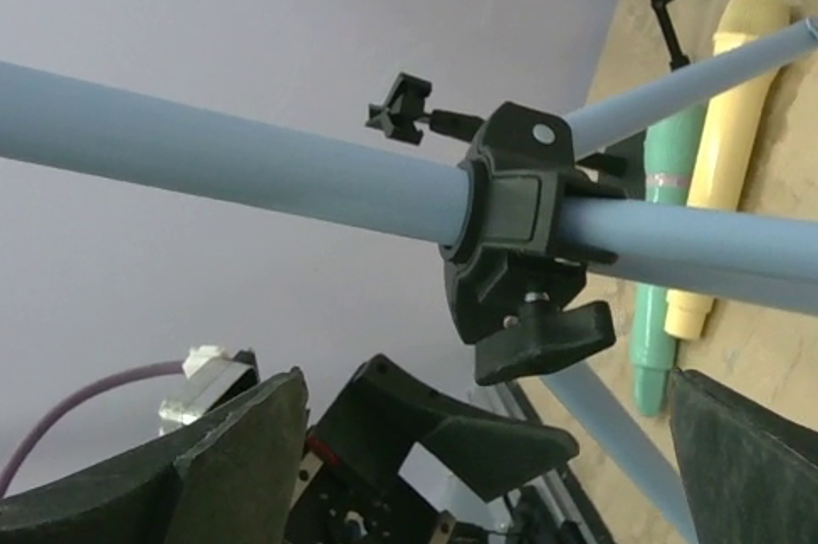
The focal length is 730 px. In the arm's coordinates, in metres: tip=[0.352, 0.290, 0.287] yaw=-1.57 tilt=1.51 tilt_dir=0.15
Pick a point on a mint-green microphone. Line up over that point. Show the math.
Mint-green microphone: pixel (671, 141)
Spot straight below the gripper: right of the picture
Gap right in the picture ≈ -0.173 m
Gap up in the picture ≈ 0.306 m
Picture right, in the arm's axes = (cos(yaw), sin(yaw)) = (cos(-1.57), sin(-1.57)) = (0.001, -1.000)
Picture up, in the arm's axes = (-sin(yaw), cos(yaw)) = (1.000, 0.001)
Move = gap right · picture right + gap up · picture up = -0.173 · (0.001, -1.000) + 0.306 · (1.000, 0.001) = (0.306, 0.173) m
Goal = tip + move = (0.352, 0.290) + (0.306, 0.173) = (0.658, 0.463) m
Length of the move = √(0.306² + 0.173²) = 0.352 m
Lined up before moving (within 0.02 m)? 0.352 ≥ 0.02, so no
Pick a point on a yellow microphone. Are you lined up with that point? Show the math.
Yellow microphone: pixel (755, 15)
Spot straight below the gripper: right of the picture
Gap right in the picture ≈ -0.068 m
Gap up in the picture ≈ 0.323 m
Picture right, in the arm's axes = (cos(yaw), sin(yaw)) = (cos(-1.57), sin(-1.57)) = (0.001, -1.000)
Picture up, in the arm's axes = (-sin(yaw), cos(yaw)) = (1.000, 0.001)
Move = gap right · picture right + gap up · picture up = -0.068 · (0.001, -1.000) + 0.323 · (1.000, 0.001) = (0.323, 0.068) m
Goal = tip + move = (0.352, 0.290) + (0.323, 0.068) = (0.675, 0.358) m
Length of the move = √(0.323² + 0.068²) = 0.330 m
Lined up (within 0.02 m)? 0.330 ≥ 0.02, so no
